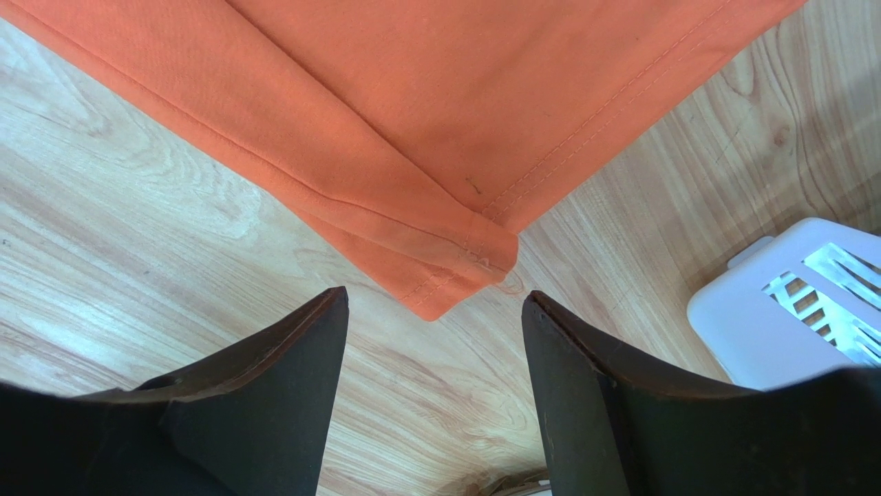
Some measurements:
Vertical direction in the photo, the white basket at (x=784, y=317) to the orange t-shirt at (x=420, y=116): up.
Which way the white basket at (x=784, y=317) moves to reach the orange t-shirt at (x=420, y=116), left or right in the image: left.
